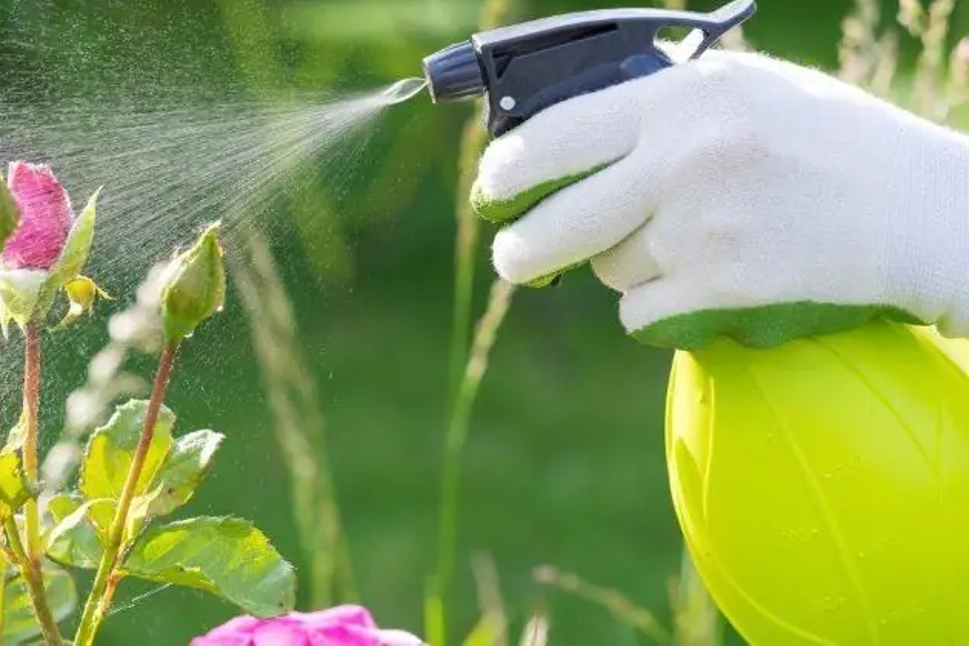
lens-to-rose stem at pixel (31,428) distance: 70.8 cm
measured depth of the spot at (835,180): 79.0 cm
distant one of the black spray nozzle at pixel (568,56), the spot at (183,274): the black spray nozzle at pixel (568,56)
distance from camera to the spot at (723,96): 78.5 cm
